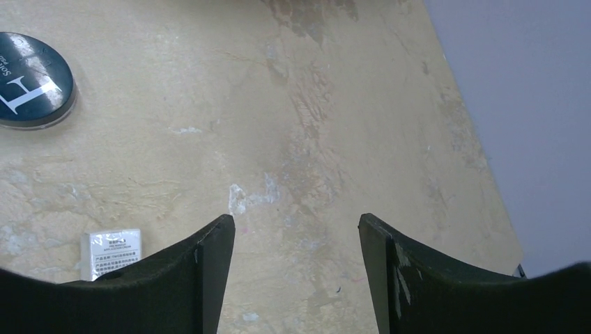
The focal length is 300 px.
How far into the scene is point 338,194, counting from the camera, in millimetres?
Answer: ~366 millimetres
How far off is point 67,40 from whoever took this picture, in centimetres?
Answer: ~24.6 centimetres
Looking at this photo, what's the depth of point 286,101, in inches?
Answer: ~13.7 inches
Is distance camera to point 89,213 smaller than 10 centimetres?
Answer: No
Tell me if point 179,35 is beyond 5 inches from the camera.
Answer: Yes
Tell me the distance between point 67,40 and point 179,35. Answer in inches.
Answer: ~3.6 inches
